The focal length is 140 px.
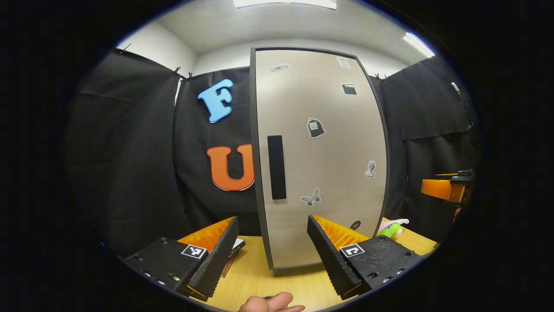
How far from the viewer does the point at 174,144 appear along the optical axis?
0.720 metres

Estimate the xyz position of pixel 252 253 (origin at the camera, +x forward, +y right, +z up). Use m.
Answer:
(0.536, -0.120, -0.556)

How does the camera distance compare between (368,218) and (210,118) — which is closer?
(368,218)

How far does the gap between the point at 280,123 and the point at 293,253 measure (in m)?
0.390

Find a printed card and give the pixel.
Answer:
(236, 247)

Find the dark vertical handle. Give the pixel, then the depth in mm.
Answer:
(277,167), 292 mm

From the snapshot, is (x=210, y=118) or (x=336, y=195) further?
(x=210, y=118)

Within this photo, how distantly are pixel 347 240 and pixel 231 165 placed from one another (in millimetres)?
735

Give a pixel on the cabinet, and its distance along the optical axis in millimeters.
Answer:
[320,156], 296 millimeters

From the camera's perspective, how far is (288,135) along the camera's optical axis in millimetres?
293

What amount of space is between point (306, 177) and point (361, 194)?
0.171 m

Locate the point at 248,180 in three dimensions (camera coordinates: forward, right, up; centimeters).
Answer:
(74.7, -15.2, -14.9)

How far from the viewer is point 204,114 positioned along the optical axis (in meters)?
0.759

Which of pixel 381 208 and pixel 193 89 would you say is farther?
pixel 193 89

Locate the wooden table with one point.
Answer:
(277, 286)

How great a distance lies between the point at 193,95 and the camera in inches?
29.58

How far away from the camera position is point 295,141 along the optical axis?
0.963 ft

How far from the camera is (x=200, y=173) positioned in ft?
2.412

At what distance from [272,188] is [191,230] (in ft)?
2.824

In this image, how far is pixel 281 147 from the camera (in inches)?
11.51

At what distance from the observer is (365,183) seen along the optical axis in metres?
0.303
